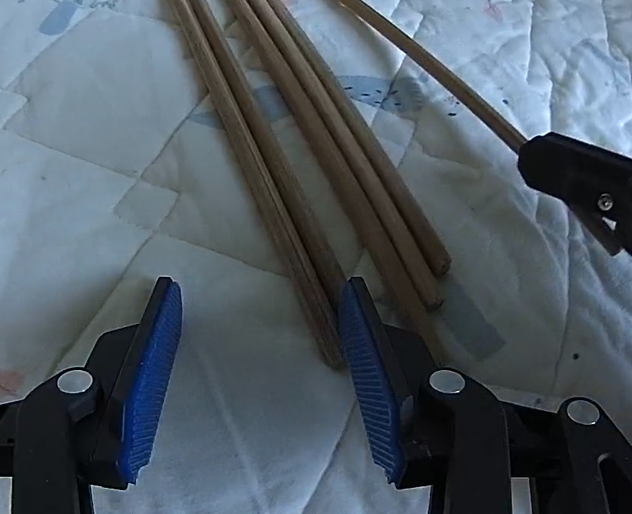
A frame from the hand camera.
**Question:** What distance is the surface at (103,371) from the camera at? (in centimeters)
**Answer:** Looks like 8 centimeters.

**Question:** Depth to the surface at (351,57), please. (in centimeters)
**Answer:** Estimated at 19 centimeters.

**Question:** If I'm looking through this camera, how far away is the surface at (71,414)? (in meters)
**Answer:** About 0.07 meters.

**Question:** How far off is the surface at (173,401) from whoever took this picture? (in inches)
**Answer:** I'd estimate 5 inches.

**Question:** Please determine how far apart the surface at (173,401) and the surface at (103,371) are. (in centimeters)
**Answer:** About 3 centimeters apart.

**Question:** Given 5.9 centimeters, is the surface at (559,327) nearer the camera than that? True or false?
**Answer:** False.

